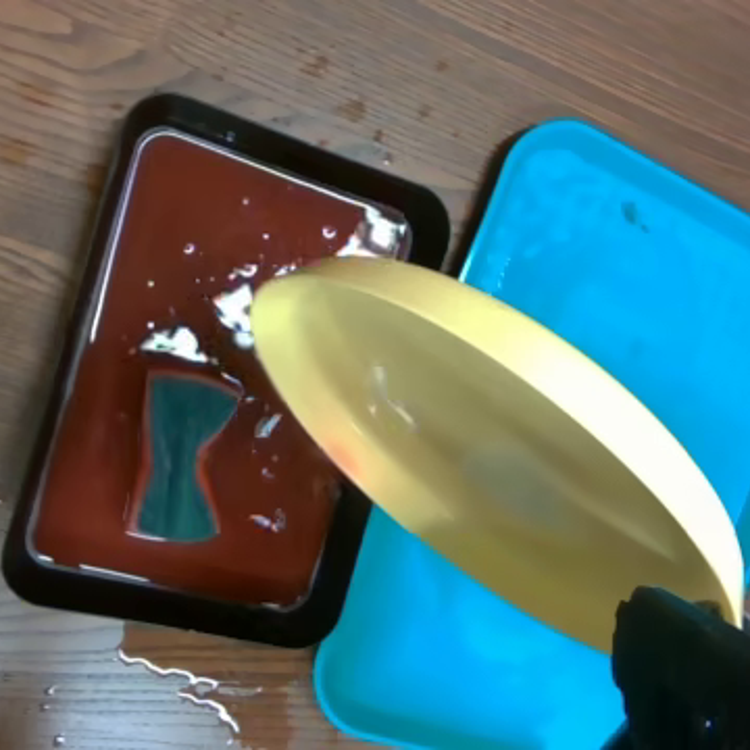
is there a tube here No.
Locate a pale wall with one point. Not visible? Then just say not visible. not visible
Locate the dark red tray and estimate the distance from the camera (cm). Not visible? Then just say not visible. column 90, row 417, 37.5 cm
